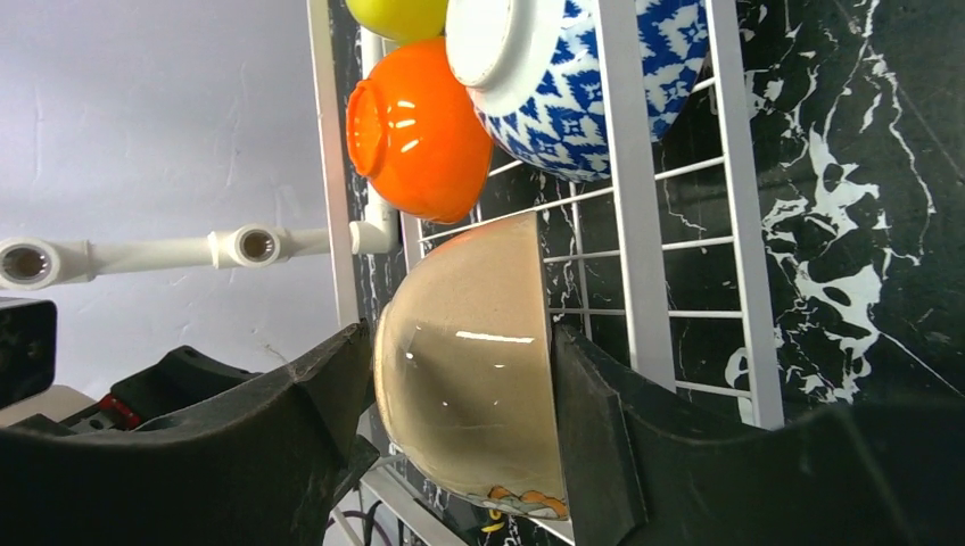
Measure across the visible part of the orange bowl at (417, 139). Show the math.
Physical span: about 10.3 cm
Edge pixels: (380, 61), (455, 222)
Span in the image = sqrt((455 - 380)^2 + (222 - 61)^2) = 178 px
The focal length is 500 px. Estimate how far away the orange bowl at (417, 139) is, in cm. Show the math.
Depth = focal length * physical span / span in the image = 500 * 10.3 / 178 = 28.9 cm
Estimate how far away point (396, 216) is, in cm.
51.1
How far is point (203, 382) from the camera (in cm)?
26.5
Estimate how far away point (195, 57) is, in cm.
60.6
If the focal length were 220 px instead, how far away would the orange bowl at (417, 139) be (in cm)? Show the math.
Depth = focal length * physical span / span in the image = 220 * 10.3 / 178 = 12.7 cm
